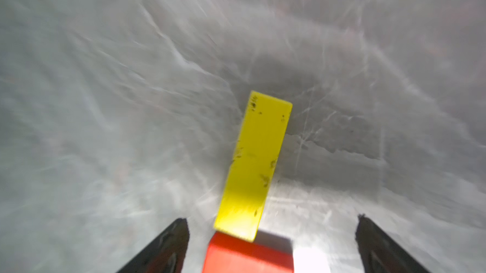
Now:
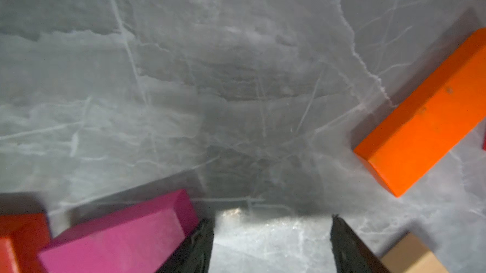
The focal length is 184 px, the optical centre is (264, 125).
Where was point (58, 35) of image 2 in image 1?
[341, 152]
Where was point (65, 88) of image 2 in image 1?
[333, 182]
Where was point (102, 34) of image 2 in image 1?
[365, 157]
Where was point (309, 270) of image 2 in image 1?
out of view
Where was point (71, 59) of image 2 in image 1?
[343, 167]
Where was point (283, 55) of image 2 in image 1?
[478, 199]
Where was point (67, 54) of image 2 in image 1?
[341, 164]
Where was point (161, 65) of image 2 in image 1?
[394, 184]
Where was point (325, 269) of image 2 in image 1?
out of view
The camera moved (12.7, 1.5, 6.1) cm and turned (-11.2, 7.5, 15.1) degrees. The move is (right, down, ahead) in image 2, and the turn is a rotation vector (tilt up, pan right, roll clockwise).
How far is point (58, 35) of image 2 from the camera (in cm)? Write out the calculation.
Same point in image 1: (341, 152)
Lens distortion: small, but non-square pixels can throw off triangulation
Depth ≈ 7.9 cm
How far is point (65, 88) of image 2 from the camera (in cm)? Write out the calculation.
Same point in image 1: (333, 182)
Lens distortion: small
Corrected for the turn = (333, 182) rotated by (11.2, -7.5, -15.1) degrees = (312, 128)
Parallax in x = 312 - 65 = 247 px
Pixels from centre = 312 - 264 = 48 px
Depth = (focal length · move right - pixels from centre · move ahead) / parallax = (184 · 12.7 - 48 · 6.1) / 247 = (2336.8 - 292.8) / 247 = 2044 / 247 = 8.3 cm
